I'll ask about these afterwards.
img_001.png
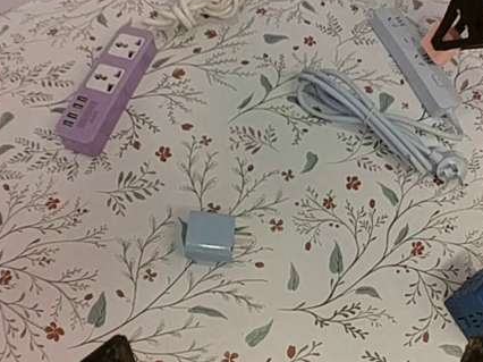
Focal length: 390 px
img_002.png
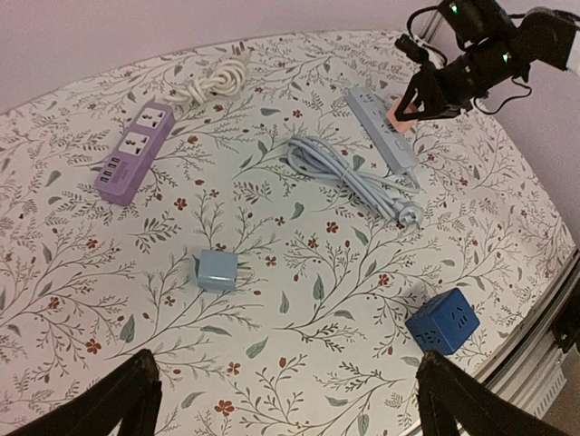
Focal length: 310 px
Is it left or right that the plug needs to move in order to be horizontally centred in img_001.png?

left

